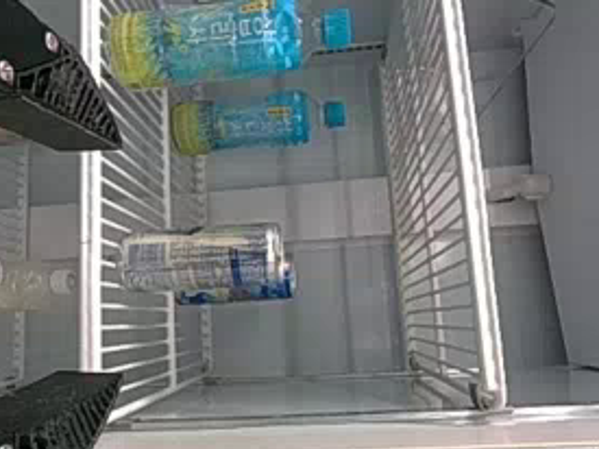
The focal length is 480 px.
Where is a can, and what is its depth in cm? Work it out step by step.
Position in the image: (227, 256)
Edges: (120, 265), (281, 253)
Apparent span = √((281 - 120)² + (265 - 253)²) = 161 px
Actual span ≈ 13.4 cm
Depth = focal length × actual span / apparent span = 480 × 13.4 / 161 = 40.0 cm
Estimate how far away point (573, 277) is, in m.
0.569
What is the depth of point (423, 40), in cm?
43.8
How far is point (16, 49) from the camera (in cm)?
12.3
